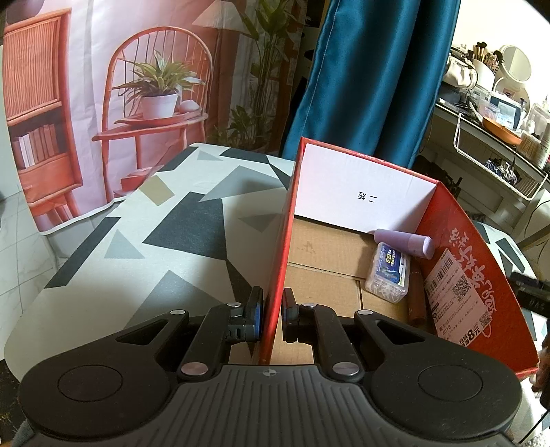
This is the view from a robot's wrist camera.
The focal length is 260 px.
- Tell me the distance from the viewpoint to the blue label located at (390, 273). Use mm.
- 294 millimetres
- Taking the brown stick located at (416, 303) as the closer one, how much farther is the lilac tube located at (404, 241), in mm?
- 47 millimetres
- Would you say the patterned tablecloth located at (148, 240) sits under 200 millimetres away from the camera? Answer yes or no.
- No
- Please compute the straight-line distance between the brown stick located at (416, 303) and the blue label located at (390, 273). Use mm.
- 52 millimetres
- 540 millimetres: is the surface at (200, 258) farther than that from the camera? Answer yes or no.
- No
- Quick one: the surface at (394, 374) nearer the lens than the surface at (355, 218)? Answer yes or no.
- Yes
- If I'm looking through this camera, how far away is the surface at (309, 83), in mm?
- 453 millimetres
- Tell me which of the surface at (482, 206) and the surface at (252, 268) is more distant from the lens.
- The surface at (482, 206)
